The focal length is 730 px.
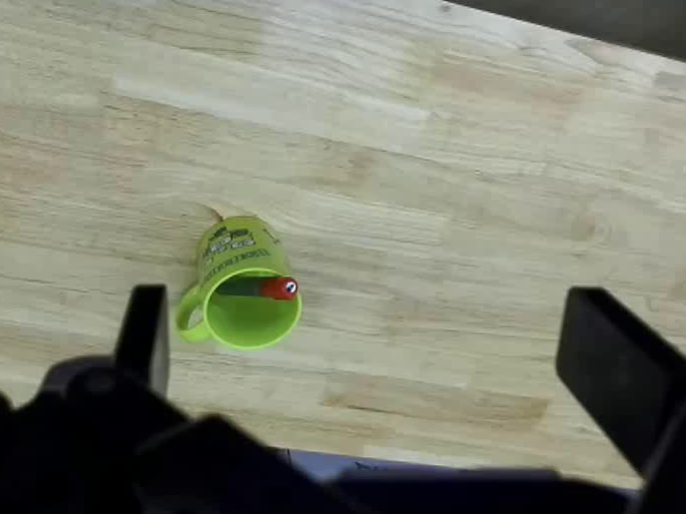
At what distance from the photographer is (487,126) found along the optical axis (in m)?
0.69

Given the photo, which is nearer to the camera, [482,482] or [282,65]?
[482,482]

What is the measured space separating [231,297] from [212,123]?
165 mm

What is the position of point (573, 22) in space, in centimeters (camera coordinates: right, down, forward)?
(44.0, -45.6, 148.7)

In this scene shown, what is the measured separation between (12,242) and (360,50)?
1.186 ft

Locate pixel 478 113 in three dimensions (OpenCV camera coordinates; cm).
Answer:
(12.1, -13.1, 68.6)

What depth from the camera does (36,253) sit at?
0.66 metres

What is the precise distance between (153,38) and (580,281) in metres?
0.51

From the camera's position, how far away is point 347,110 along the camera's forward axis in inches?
25.80

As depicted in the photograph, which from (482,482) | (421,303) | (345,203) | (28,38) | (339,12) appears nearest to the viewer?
(482,482)

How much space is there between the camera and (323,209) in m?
0.70

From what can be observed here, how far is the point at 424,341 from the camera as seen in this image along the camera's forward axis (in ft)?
2.66

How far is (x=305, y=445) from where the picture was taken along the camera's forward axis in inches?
33.72

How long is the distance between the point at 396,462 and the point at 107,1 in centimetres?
62.0

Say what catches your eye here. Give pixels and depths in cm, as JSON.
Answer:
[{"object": "marker", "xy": [271, 286], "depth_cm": 61.9}, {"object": "table", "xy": [486, 213], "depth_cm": 74.4}]

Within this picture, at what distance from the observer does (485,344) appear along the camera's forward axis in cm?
83.2

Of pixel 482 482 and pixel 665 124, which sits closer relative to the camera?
pixel 482 482

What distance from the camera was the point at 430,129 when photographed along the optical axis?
68.4cm
